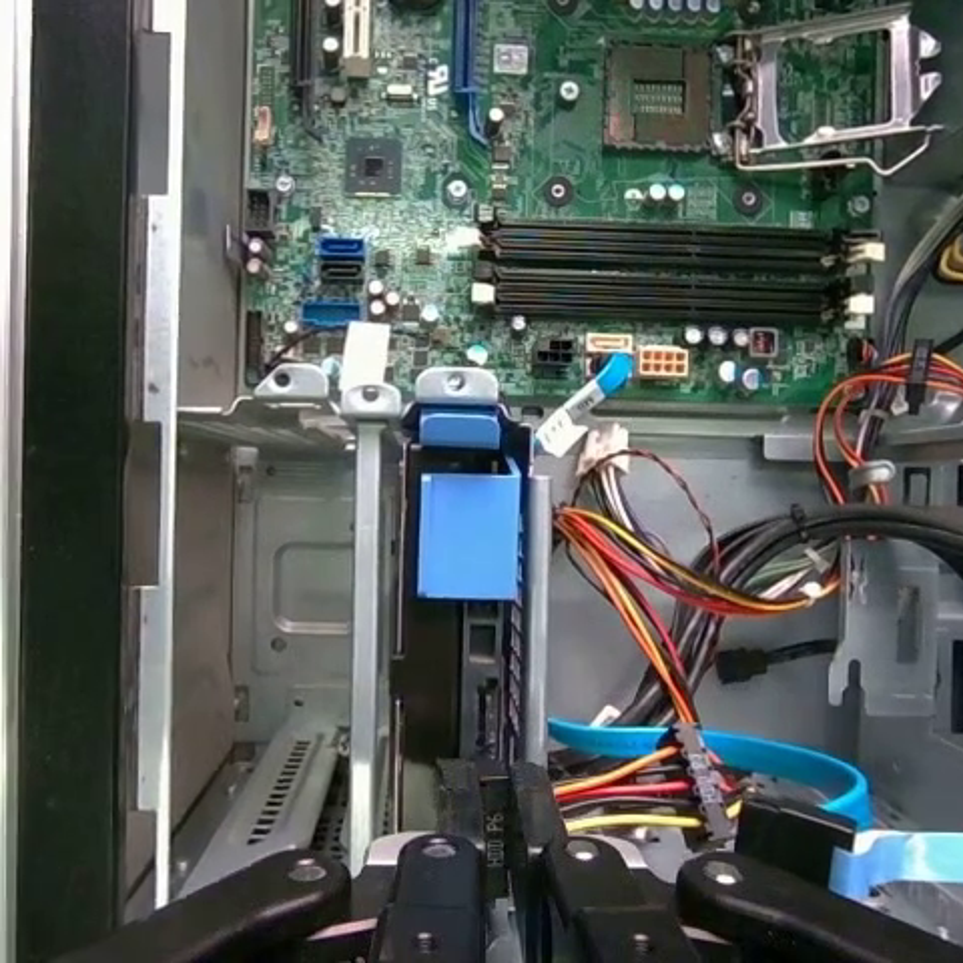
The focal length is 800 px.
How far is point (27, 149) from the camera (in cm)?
14.8
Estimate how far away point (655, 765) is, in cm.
17.1
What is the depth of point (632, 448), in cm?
31.8
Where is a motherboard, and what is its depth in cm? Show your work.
Position in the image: (494, 179)
Endpoints: (247, 203), (871, 203)
Size in pixels = 871 - 247 = 624 px
True size ~ 24.1 cm
Depth = focal length * true size / size in pixels = 800 * 24.1 / 624 = 30.9 cm
